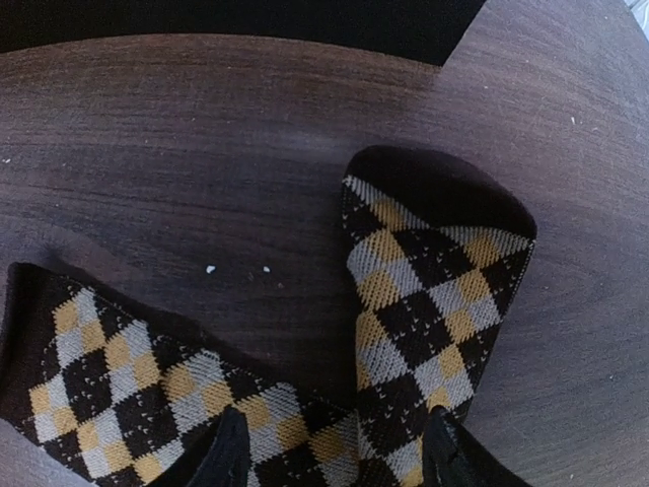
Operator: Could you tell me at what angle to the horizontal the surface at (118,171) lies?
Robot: About 0 deg
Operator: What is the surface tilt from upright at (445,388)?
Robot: About 71 deg
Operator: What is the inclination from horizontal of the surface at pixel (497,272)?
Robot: About 19 deg
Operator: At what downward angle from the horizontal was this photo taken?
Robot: About 75 deg
